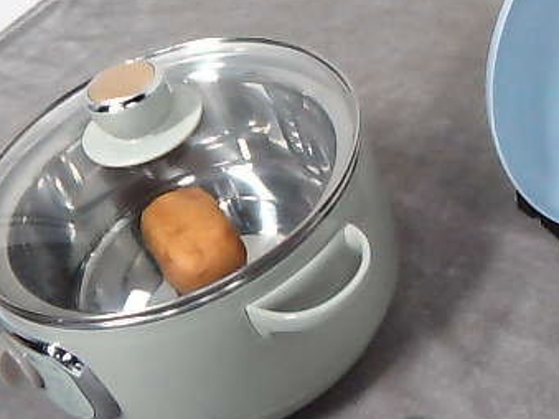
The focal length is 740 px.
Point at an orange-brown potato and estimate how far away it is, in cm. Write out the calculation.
Position in the image: (193, 243)
Endpoints: (155, 257), (225, 217)
Apparent span = sqrt((225 - 155)^2 + (257 - 217)^2) = 81 px
Physical span: about 5.0 cm
Depth = focal length * physical span / apparent span = 740 * 5.0 / 81 = 45.7 cm
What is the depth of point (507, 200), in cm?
54.1
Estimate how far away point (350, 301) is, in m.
0.36
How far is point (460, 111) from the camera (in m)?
0.62
